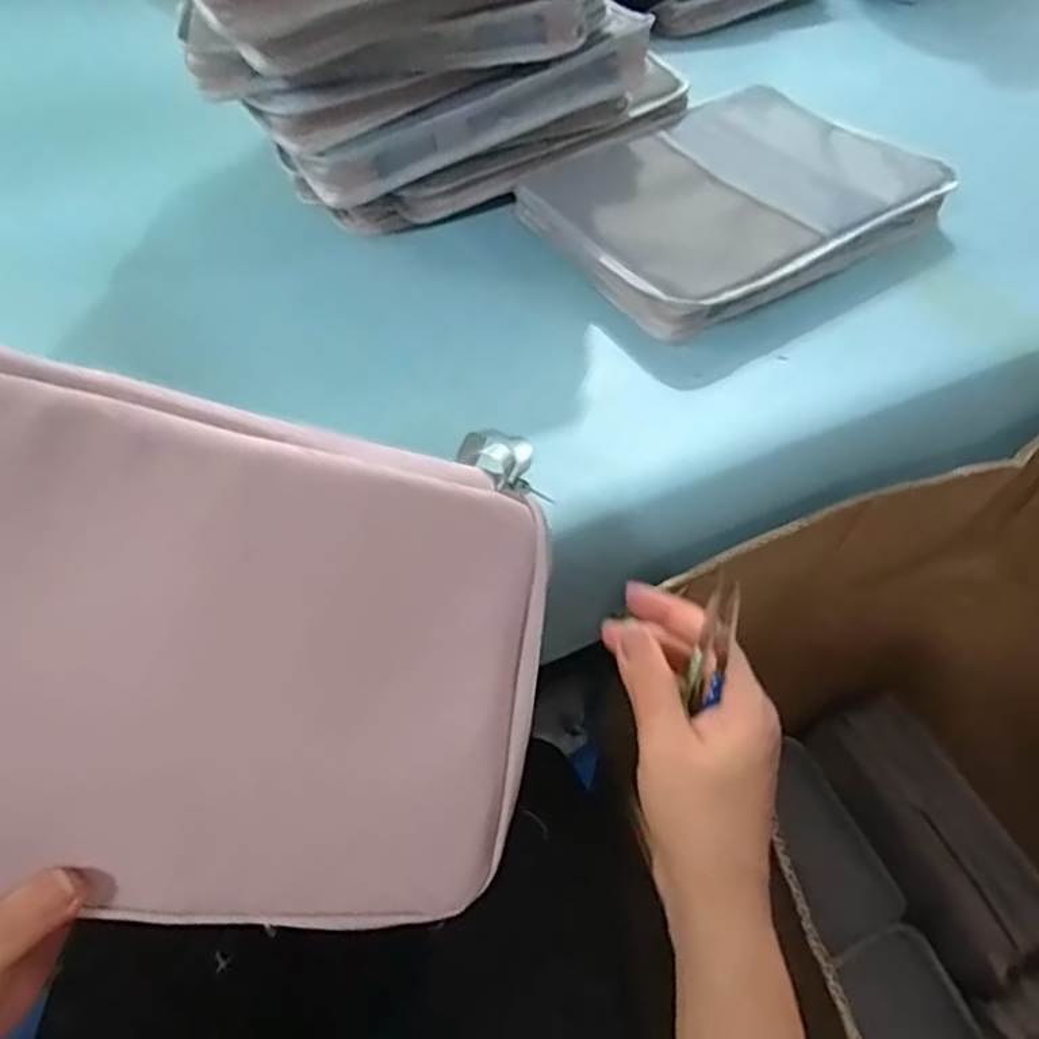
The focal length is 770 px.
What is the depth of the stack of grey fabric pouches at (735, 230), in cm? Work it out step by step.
Opposite edges: (611, 302), (943, 161)
Physical span ≈ 28.9 cm
Span in pixels = √((943 - 611)² + (302 - 161)²) = 361 px
Depth = focal length · physical span / span in pixels = 770 · 28.9 / 361 = 61.6 cm
